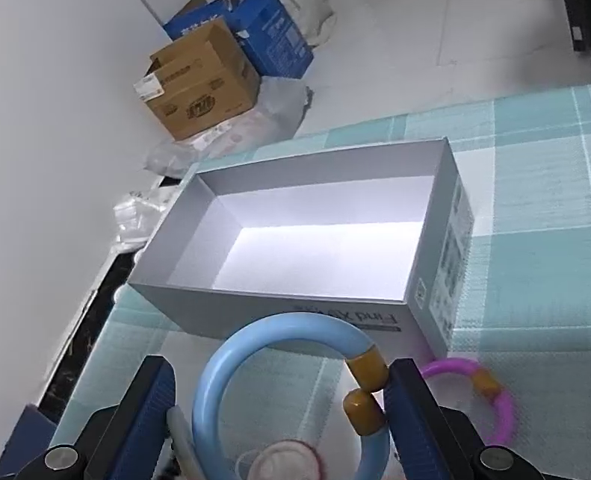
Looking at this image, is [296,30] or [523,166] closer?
[523,166]

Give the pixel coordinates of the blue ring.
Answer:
(292, 421)

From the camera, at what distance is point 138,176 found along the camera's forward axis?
1221mm

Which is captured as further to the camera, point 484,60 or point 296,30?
point 296,30

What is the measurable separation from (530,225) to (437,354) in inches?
3.67

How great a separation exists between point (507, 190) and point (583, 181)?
4.7 centimetres

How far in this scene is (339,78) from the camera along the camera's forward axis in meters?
1.318

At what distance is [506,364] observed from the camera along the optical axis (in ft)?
0.623

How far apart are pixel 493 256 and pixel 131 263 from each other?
41.00 inches

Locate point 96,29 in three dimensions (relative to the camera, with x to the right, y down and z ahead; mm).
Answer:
(-545, -588, 1095)

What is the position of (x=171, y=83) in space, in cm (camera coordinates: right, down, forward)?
(-31.8, -40.5, 111.4)

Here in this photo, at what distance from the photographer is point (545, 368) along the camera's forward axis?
0.178 meters

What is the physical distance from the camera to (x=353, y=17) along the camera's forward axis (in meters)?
1.579

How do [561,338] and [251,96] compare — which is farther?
[251,96]

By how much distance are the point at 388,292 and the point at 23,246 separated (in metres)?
0.982

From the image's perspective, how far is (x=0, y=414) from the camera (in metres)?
0.857

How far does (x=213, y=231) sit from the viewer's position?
32.9cm

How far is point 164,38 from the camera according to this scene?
4.245ft
